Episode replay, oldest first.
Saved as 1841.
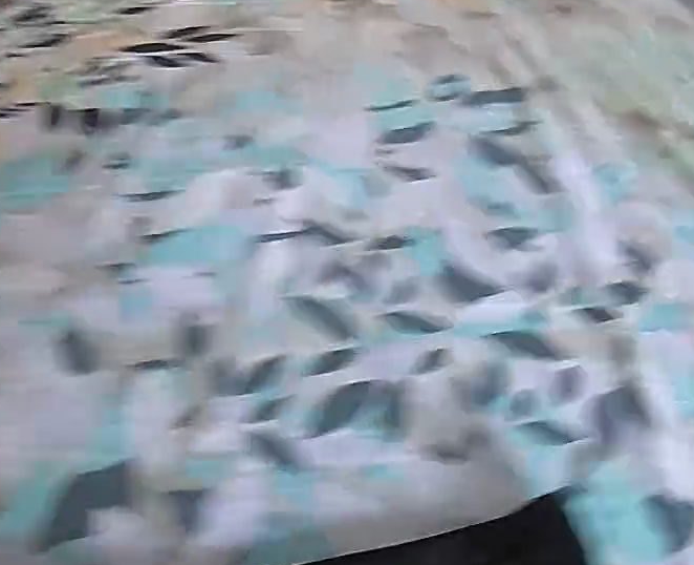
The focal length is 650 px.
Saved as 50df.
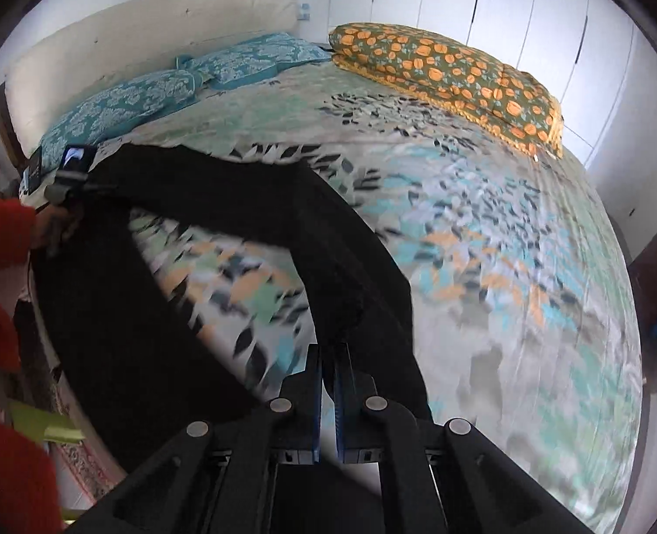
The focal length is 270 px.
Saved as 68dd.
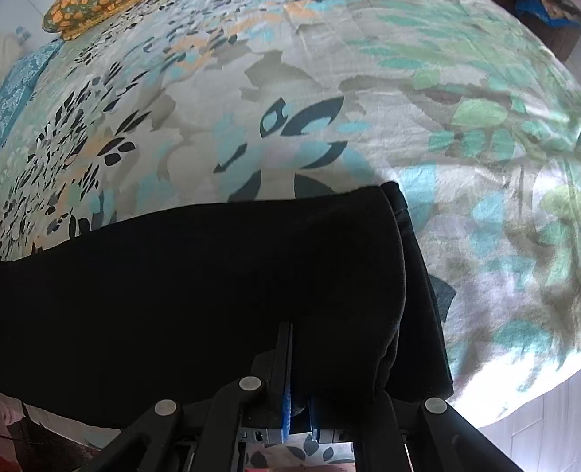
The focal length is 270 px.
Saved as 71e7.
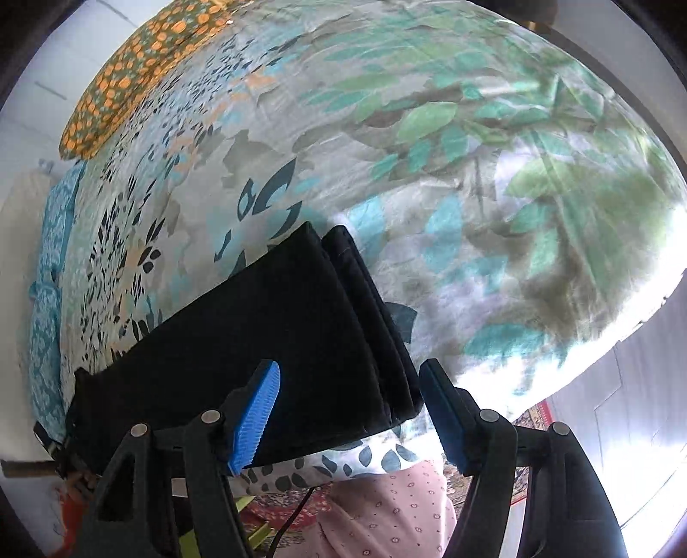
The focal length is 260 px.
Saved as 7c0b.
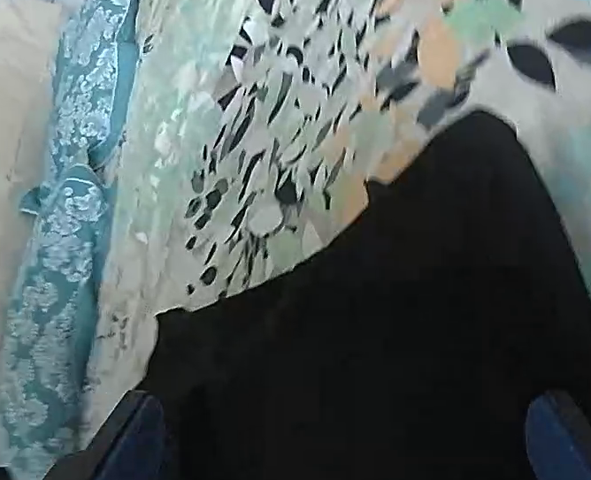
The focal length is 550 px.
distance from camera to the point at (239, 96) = 530 mm.
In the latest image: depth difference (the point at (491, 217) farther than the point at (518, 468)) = 25 mm.
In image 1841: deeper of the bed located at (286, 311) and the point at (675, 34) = The point at (675, 34).
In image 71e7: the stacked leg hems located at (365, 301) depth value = 153 mm.
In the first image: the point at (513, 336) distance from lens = 248 mm.
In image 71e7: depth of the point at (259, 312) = 184 mm.
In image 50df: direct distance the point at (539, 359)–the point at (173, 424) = 415 mm.
